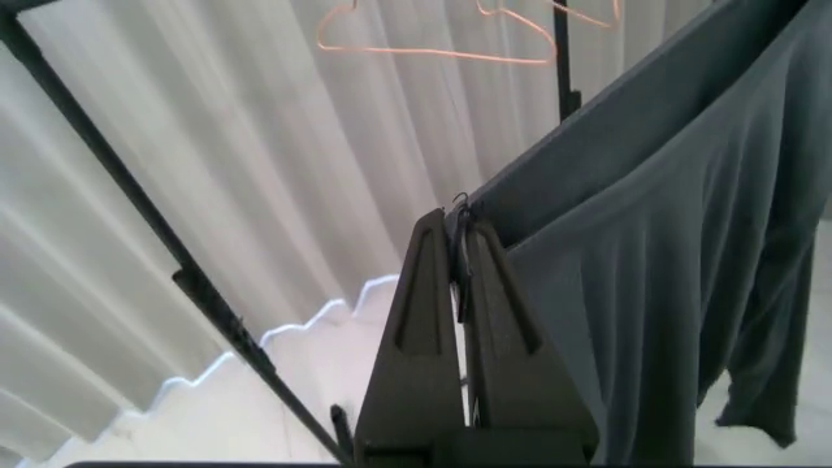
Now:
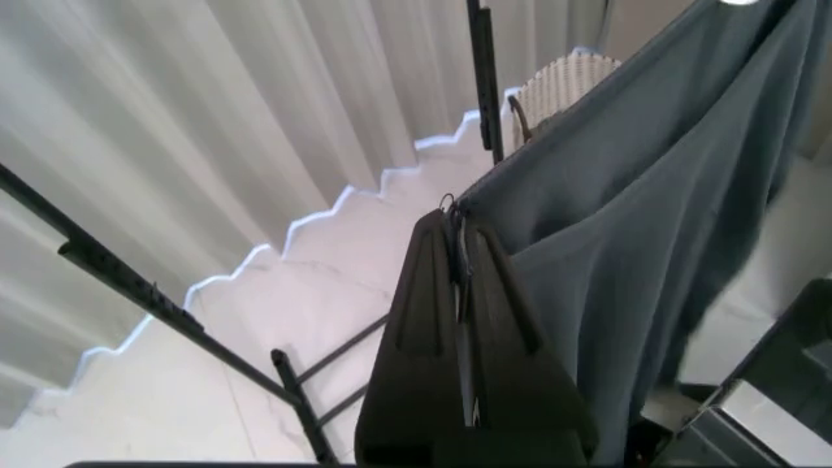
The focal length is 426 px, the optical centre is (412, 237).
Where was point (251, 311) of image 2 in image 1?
[318, 363]
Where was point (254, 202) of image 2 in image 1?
[336, 258]
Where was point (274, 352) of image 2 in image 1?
[334, 408]
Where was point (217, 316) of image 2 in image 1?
[287, 363]
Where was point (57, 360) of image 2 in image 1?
[143, 384]
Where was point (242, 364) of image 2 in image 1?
[304, 411]
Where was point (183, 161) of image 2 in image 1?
[281, 215]
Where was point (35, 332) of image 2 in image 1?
[132, 353]
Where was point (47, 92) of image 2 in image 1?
[186, 148]
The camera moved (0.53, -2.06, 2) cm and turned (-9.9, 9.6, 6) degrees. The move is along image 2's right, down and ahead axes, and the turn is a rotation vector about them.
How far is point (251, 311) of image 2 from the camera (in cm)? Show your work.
In image 1: (318, 363)
Lens distortion: small
With the camera's turn undone = (318, 363) rotated by (9.9, -9.6, -6) degrees = (255, 303)
Parallax in y = 303 - 311 = -8 px, too small to triangulate
Depth ~ 137.4 cm
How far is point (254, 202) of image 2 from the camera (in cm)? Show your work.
In image 1: (336, 258)
Lens distortion: small
With the camera's turn undone = (336, 258) rotated by (9.9, -9.6, -6) degrees = (258, 195)
Parallax in y = 195 - 202 = -7 px, too small to triangulate
Depth ~ 136.7 cm
